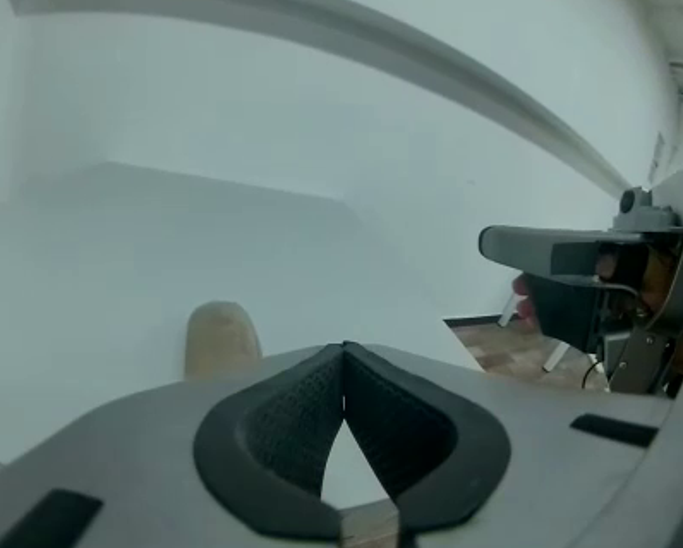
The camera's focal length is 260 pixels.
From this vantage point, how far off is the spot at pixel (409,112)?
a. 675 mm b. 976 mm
b.

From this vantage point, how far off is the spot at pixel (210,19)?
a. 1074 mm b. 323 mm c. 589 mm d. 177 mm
c.

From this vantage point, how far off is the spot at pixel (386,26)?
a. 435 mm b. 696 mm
b.

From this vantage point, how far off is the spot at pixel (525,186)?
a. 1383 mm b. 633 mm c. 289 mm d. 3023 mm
a.

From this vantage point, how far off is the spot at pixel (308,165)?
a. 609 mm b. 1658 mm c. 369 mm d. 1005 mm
d.

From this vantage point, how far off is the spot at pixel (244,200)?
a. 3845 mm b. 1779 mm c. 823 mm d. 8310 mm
c.

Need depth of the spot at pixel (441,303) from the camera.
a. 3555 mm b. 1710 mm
b.

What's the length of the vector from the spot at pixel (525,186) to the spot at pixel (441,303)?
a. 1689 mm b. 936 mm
b.

